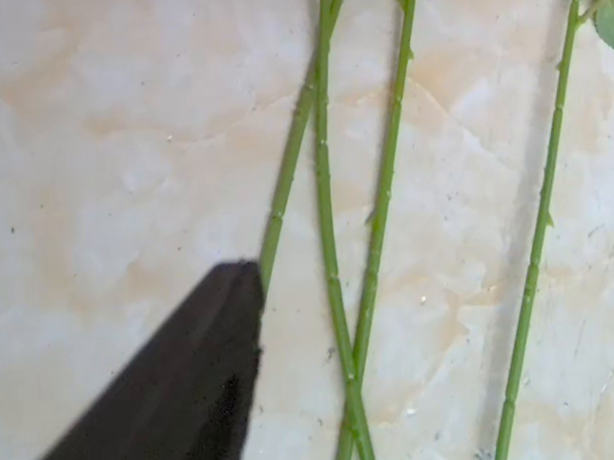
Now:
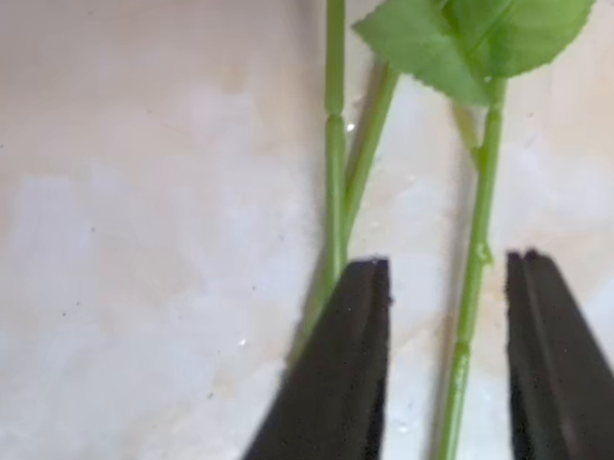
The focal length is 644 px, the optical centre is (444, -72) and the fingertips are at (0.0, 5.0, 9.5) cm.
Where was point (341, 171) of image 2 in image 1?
[326, 1]
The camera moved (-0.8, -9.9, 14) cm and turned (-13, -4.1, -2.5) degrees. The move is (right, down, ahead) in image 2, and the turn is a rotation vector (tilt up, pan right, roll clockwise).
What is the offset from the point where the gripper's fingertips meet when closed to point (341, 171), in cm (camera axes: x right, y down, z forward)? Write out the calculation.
In image 1: (326, 1)
Lens distortion: small
With the camera's turn undone = (326, 1) rotated by (13, 4.1, 2.5) degrees = (373, -150)
Disparity in y = -150 - 171 = -321 px
Pixels from centre = -150 - (-72) = -78 px
Depth = (focal length × move down - pixels from centre × move ahead) / disparity = (644 × (-9.9) - (-78) × 14) / (-321) = (-6375.6 - (-1092)) / (-321) = -5283.6 / (-321) = 16.5 cm
Right of the camera ≈ -2.7 cm
Down from the camera ≈ 5.8 cm
From the fingertips = (right, down, depth) - fingertips = (-2.7, 5.8, 16.5) - (0.0, 5.0, 9.5) = (-2.7, 0.8, 7.0) cm
Between the fingers? no
